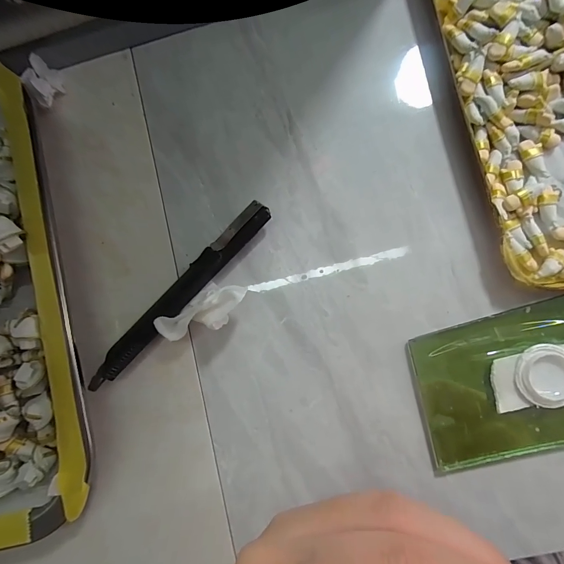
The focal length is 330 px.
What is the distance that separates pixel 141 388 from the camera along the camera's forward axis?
0.597 ft

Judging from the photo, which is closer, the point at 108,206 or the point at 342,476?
the point at 342,476

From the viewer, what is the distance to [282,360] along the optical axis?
0.578 feet

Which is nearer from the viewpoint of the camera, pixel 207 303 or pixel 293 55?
pixel 207 303

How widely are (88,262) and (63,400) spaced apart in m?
0.074

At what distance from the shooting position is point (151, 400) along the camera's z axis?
180 millimetres

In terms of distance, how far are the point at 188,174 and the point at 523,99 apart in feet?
0.593

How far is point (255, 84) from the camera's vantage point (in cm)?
19.4

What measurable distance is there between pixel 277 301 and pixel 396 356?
0.069m

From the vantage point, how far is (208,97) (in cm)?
19.6

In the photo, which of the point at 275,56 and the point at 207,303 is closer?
the point at 207,303

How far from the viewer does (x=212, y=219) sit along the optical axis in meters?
0.188

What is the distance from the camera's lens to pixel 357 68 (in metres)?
0.190

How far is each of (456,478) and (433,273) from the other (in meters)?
0.102

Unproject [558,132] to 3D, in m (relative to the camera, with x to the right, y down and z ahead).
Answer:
(0.141, -0.077, 0.168)

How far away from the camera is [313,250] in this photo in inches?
7.13

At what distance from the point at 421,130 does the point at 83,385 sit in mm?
226

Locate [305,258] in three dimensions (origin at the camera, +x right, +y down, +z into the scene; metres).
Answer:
(0.013, -0.013, 0.181)

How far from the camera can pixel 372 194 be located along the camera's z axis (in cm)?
18.0

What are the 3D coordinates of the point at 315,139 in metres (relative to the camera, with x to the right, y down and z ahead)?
(0.019, -0.081, 0.187)

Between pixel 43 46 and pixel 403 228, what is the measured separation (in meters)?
0.237
